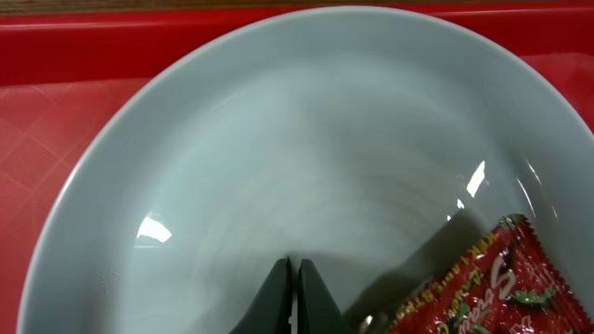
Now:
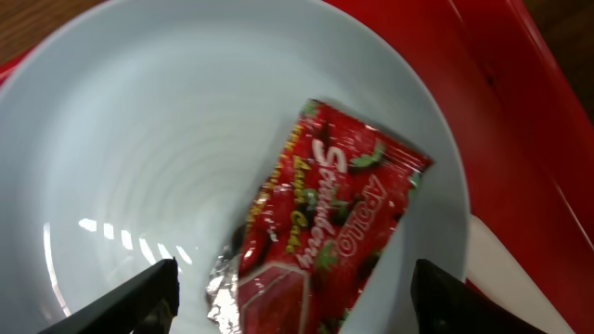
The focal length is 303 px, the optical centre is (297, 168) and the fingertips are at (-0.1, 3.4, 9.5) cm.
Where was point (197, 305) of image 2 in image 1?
out of view
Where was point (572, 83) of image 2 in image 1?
out of view
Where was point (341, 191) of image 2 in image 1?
[488, 318]
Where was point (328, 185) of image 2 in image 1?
[483, 306]
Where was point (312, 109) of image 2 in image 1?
[511, 223]
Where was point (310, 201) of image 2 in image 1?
[459, 317]
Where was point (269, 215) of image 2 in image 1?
[421, 318]
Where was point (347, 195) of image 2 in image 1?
[493, 325]
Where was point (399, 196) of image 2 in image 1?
out of view
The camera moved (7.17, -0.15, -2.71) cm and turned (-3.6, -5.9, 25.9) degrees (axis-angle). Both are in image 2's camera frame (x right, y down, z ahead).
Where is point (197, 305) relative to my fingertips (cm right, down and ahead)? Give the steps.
Same point in image 1: out of view, so can't triangulate
Depth by eye ≈ 12.6 cm
Right of the camera = (x − centre x) × depth ÷ focal length = (197 − 297) × 12.6 ÷ 303 = -4.2 cm
Down from the camera = (y − centre y) × depth ÷ focal length = (305 − 168) × 12.6 ÷ 303 = 5.7 cm
From the fingertips = (right, down, depth) − fingertips = (-4.2, 5.7, 12.6) − (-0.1, 3.4, 9.5) = (-4.1, 2.3, 3.1) cm
Between the fingers? no
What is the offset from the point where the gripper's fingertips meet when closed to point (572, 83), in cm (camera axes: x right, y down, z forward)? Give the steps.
Same point in image 1: out of view, so can't triangulate
Depth by eye ≈ 14.1 cm
Right of the camera ≈ 13.0 cm
Down from the camera ≈ -4.0 cm
From the fingertips = (right, down, depth) − fingertips = (13.0, -4.0, 14.1) − (-0.1, 3.4, 9.5) = (13.1, -7.4, 4.6) cm
Between the fingers? no
